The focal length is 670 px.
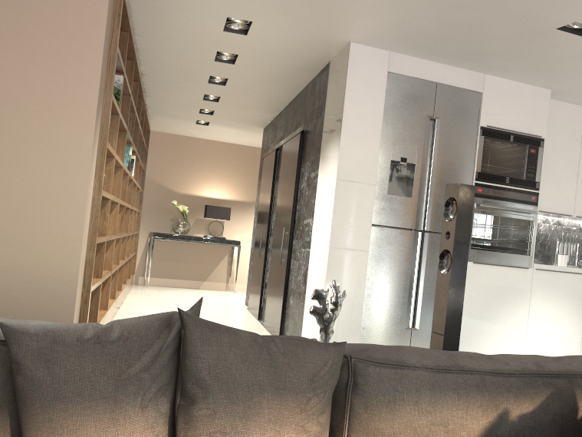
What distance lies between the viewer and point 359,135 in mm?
5084

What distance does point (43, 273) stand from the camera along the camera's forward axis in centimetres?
399

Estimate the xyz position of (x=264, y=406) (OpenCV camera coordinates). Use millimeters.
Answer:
(-61, 442, 1586)

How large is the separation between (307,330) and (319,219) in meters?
0.90

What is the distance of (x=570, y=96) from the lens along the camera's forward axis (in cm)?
580

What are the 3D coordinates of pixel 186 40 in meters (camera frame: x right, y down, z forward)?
(-0.84, -1.44, 5.59)

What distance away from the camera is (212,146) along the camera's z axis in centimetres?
1151

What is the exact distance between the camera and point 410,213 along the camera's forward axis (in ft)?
17.1

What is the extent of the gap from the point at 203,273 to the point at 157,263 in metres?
0.77

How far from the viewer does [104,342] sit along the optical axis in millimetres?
1626

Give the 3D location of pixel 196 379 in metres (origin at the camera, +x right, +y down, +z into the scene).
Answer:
(-0.22, 0.37, 1.57)

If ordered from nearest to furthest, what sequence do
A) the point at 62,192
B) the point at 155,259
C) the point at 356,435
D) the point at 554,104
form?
1. the point at 356,435
2. the point at 62,192
3. the point at 554,104
4. the point at 155,259

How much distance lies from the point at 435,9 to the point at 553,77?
5.43 feet

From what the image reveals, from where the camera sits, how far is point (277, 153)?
26.1 feet

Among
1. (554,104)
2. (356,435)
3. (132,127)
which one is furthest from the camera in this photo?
(132,127)

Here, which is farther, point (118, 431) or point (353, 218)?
point (353, 218)

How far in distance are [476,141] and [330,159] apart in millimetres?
1237

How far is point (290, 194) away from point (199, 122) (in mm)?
3635

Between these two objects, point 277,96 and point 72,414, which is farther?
point 277,96

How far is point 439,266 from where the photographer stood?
2595 millimetres

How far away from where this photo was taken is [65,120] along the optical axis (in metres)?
4.03

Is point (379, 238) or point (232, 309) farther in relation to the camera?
point (232, 309)

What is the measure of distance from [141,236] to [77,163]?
7.24m
